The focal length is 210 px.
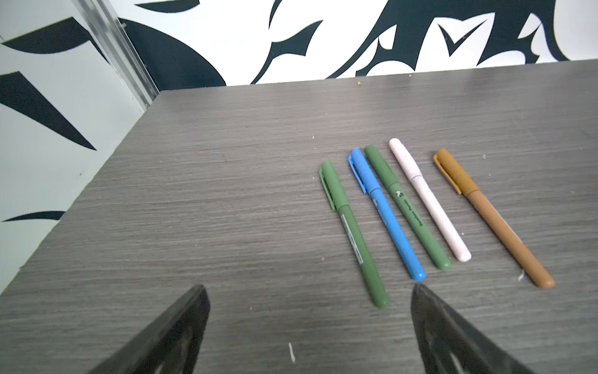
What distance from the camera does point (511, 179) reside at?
22.2 centimetres

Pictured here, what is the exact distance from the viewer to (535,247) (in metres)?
0.175

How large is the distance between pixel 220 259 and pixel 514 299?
0.230 m

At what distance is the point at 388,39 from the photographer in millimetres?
386

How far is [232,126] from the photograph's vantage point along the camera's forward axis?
314mm

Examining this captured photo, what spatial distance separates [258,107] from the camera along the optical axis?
343 mm

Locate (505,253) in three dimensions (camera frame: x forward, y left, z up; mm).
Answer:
(173, -164, -58)

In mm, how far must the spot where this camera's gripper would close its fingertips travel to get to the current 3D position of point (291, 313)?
74

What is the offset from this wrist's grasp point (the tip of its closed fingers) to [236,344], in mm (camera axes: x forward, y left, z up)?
(50, 48, -56)

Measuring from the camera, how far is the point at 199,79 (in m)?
0.420

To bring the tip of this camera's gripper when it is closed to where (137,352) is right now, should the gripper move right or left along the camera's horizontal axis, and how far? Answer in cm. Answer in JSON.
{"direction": "left", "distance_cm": 4.9}

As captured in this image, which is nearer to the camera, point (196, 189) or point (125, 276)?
point (125, 276)

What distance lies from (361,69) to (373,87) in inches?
3.20

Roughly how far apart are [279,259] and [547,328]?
0.628 feet

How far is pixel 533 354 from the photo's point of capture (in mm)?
132

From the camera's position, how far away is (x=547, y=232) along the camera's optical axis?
18.2 centimetres

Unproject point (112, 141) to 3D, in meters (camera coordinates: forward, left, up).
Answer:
(0.357, 0.333, 0.060)

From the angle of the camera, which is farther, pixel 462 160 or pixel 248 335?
pixel 462 160

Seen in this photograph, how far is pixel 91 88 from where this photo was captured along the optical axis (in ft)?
1.074

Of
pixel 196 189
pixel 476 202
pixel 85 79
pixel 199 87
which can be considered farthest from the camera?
pixel 199 87

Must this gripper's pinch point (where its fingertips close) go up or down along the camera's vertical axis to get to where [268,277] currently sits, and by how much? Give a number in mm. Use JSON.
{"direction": "down", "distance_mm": 25}

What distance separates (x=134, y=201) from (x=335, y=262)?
230 mm

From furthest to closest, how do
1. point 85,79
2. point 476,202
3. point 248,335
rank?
point 85,79 > point 476,202 > point 248,335

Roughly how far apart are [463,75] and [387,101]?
6.47 inches

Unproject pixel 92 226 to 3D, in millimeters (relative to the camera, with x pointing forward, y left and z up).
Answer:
(215, 221, -47)

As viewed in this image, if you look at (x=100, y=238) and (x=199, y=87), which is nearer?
(x=100, y=238)

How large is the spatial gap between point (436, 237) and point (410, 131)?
14.7 centimetres
